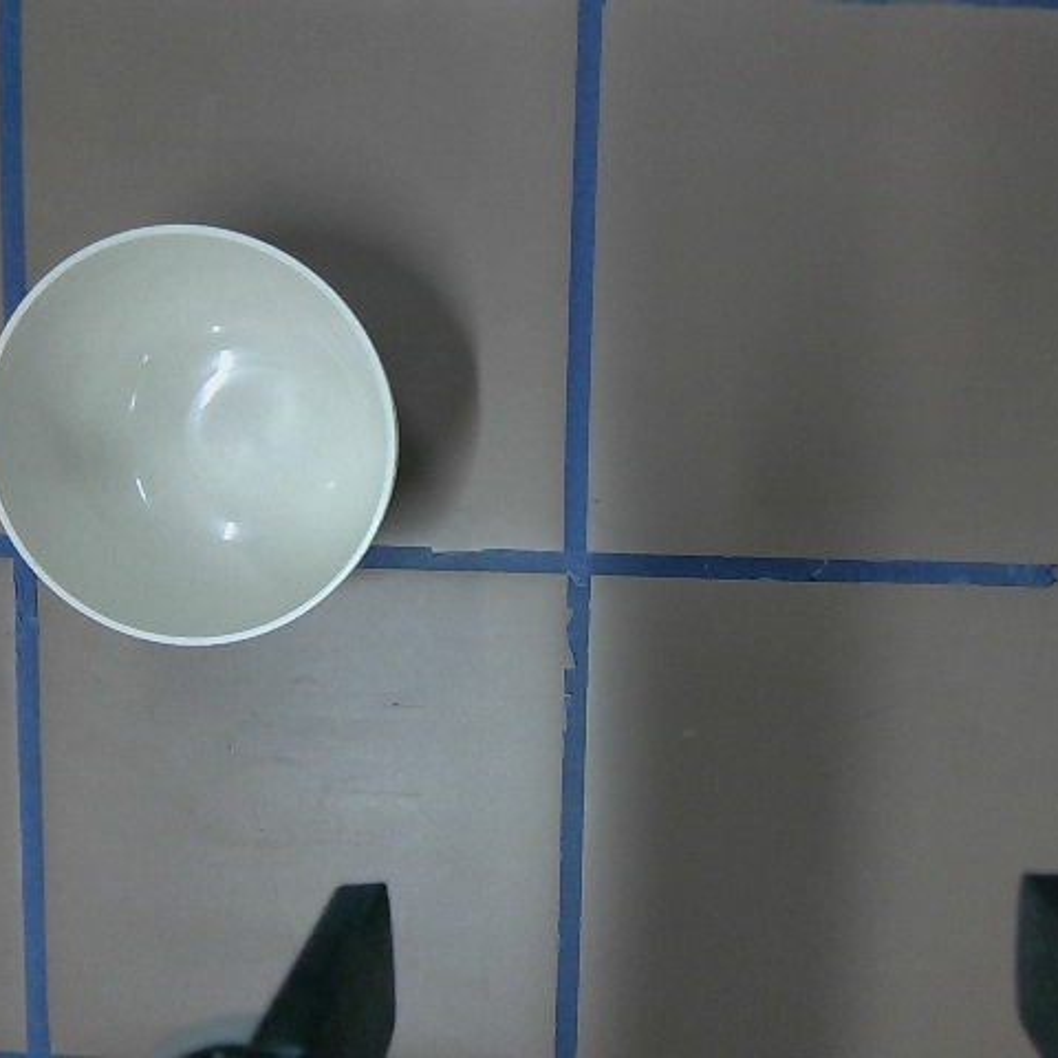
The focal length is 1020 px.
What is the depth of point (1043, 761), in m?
0.447
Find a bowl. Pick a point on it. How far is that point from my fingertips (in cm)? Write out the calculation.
Where the fingertips would meet: pixel (697, 899), depth ≈ 16.0 cm
Bowl: pixel (188, 417), depth ≈ 43.6 cm
Ahead = object depth − fingertip depth = 43.6 − 16.0 = 27.6 cm
Right of the fingertips ≈ -19.6 cm
Down from the fingertips ≈ -10.7 cm
Total distance = √(ahead² + right² + down²) = √(27.6² + (-19.6)² + (-10.7)²) = 35.5 cm
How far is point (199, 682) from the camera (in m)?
0.448
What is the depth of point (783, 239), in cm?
42.6
